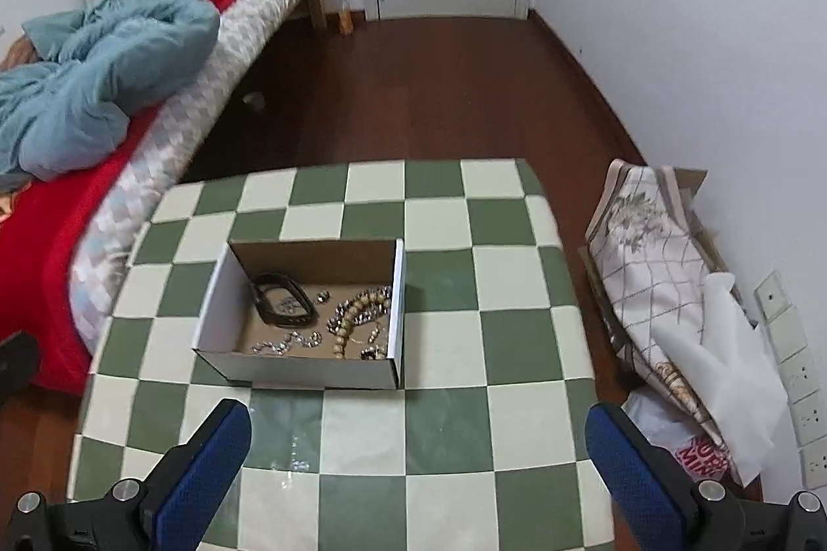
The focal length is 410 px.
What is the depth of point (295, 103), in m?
1.455
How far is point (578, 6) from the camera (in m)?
1.333
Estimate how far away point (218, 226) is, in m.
0.489
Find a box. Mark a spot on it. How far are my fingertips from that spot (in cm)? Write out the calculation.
Where the fingertips would meet: at (420, 399), depth ≈ 12.9 cm
Box: at (345, 266), depth ≈ 40.4 cm
Forward = object depth - fingertip depth = 40.4 - 12.9 = 27.5 cm
Right of the fingertips ≈ -7.4 cm
Down from the fingertips ≈ -5.7 cm
Distance = sqrt(forward^2 + right^2 + down^2) = sqrt(27.5^2 + (-7.4)^2 + (-5.7)^2) = 29.0 cm
